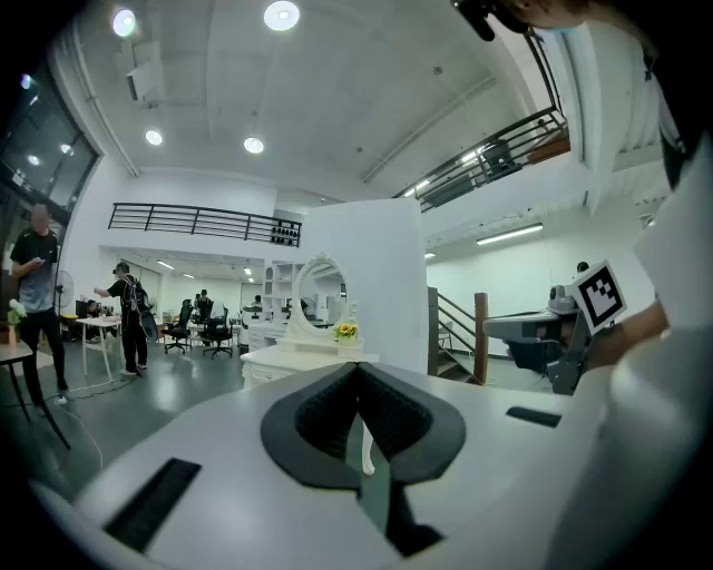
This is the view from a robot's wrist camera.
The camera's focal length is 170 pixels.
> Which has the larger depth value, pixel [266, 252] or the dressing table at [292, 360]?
Pixel [266, 252]
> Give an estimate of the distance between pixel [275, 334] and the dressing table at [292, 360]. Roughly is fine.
1.6 m
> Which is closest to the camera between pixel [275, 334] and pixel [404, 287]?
Pixel [404, 287]
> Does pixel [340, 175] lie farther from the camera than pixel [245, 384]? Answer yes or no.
Yes
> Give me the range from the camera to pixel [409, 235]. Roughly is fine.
1.3 m
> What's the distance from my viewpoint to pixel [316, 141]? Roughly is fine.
3.7 m
